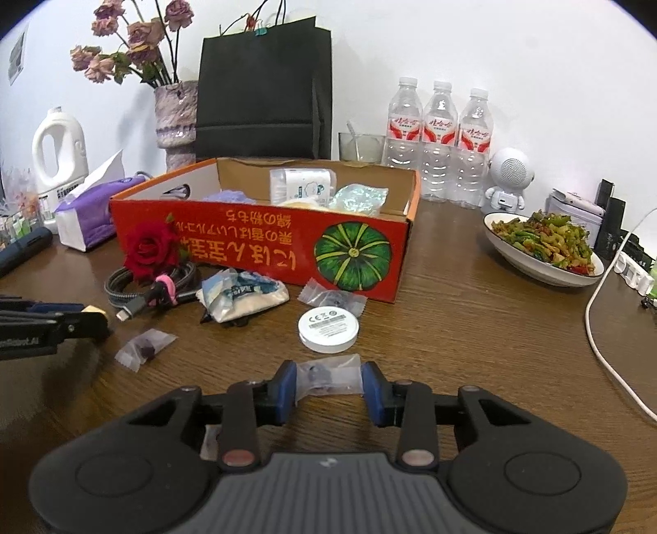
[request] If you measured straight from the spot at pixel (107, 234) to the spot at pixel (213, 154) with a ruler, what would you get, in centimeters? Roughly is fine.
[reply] about 28 cm
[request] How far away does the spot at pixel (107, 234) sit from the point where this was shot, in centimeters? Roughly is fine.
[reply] about 35 cm
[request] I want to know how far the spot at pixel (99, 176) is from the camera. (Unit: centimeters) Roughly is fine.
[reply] about 32 cm
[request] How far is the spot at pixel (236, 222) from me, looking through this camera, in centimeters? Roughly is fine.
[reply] about 24 cm
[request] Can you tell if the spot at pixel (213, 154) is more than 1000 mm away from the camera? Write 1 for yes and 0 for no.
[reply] 0
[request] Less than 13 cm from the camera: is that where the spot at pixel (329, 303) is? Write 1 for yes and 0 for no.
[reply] 0
